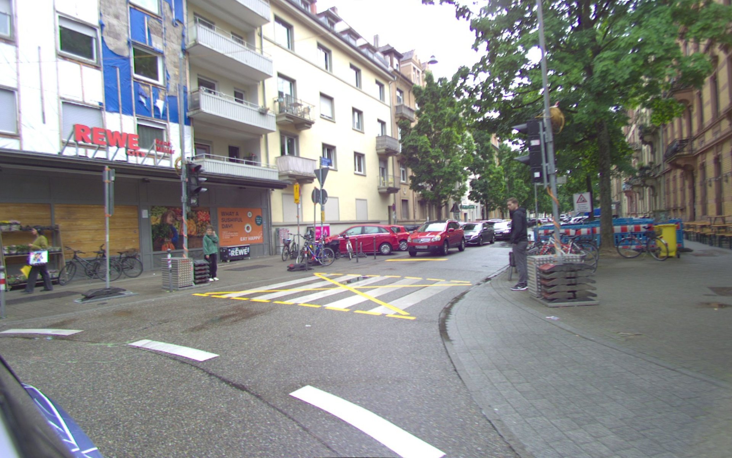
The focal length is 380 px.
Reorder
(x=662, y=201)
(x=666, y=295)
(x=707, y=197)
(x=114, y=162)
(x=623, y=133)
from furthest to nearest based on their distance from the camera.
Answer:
1. (x=662, y=201)
2. (x=707, y=197)
3. (x=623, y=133)
4. (x=114, y=162)
5. (x=666, y=295)

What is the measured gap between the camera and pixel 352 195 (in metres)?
27.6

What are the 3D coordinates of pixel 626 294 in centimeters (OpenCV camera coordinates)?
(485, 118, 693)

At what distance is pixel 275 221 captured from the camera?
68.1 feet

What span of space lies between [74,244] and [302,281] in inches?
311

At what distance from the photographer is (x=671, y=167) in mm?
26696

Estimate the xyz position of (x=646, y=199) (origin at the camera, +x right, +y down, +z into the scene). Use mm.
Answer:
(29800, -2856, 39581)

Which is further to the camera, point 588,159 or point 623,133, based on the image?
point 588,159

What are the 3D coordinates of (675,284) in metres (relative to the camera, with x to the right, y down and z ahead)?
(6.23, 1.10, 7.52)

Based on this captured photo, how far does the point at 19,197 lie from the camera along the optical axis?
11278 millimetres

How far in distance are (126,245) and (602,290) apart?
14.6 m

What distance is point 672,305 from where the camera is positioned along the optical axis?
5.89m

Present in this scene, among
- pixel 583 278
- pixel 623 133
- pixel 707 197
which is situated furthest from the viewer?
pixel 707 197

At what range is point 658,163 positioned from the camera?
31.4 meters

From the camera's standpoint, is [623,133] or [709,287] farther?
[623,133]

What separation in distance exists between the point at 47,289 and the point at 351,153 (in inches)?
806

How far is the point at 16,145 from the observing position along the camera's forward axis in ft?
37.3

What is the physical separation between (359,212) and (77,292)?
20093 mm

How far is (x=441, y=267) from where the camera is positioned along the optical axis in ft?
42.7

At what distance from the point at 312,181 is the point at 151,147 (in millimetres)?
9080

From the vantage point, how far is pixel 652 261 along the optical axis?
11.3 m

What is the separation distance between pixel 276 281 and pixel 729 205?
19.7 m
